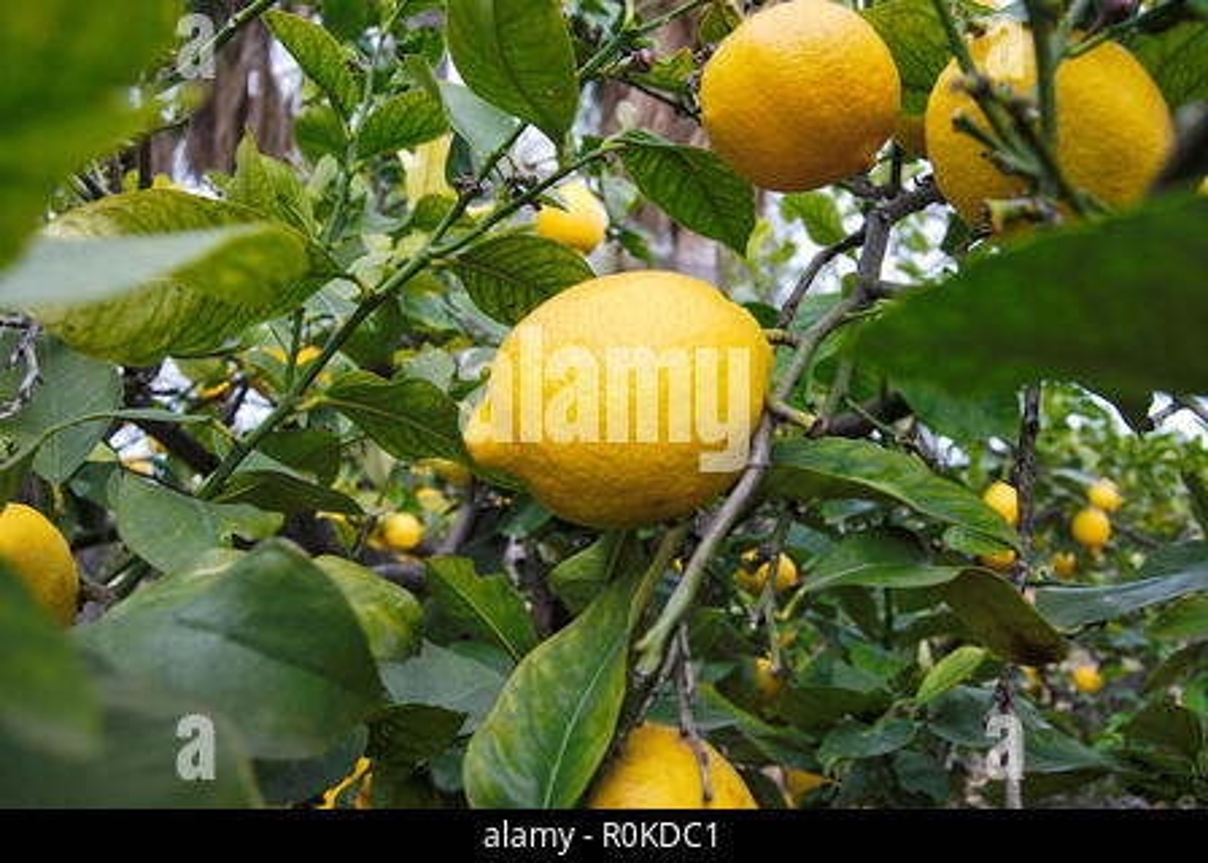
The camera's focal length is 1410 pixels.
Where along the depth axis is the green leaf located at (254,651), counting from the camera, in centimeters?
33.5 centimeters
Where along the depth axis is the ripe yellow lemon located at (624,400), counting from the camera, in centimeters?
39.0 centimeters
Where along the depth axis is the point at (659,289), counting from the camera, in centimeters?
40.7 centimeters
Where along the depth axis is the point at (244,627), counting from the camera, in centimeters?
33.7 centimeters
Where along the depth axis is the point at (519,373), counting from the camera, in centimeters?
41.0 centimeters
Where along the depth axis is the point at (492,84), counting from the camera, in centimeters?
46.9 centimeters
